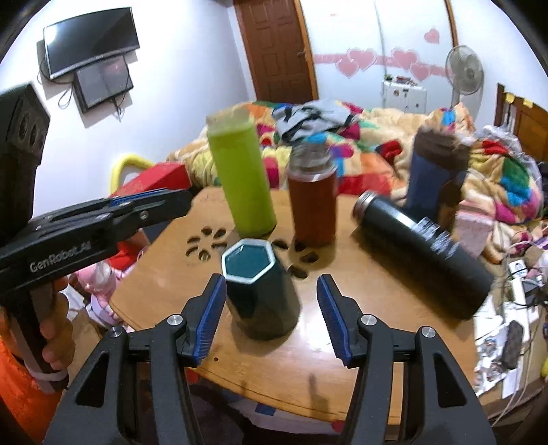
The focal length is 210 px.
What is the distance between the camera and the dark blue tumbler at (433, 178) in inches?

Around 7.1 in

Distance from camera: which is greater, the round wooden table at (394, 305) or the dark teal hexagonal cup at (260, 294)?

The round wooden table

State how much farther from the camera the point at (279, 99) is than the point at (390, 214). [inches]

Around 88.1 in

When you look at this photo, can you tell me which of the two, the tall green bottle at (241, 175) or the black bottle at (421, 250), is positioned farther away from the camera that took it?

The tall green bottle

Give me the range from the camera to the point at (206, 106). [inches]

Around 70.7 in

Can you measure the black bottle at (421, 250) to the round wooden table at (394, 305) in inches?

Around 2.7 in

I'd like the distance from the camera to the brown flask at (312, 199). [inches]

Around 9.0 in

